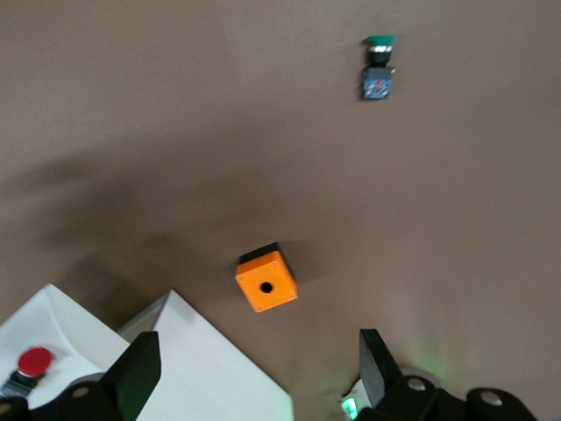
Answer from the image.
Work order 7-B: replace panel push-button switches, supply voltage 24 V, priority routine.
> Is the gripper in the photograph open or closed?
The gripper is open.
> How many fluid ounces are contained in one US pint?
16 US fluid ounces
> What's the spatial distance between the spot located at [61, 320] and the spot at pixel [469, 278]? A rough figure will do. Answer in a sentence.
I'd say 65 cm.
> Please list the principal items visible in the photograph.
Orange block, green-topped component, red-topped component, white box-like object, black gripper fingers
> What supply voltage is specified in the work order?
The specified supply voltage is 24 V.
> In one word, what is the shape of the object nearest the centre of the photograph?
Cube
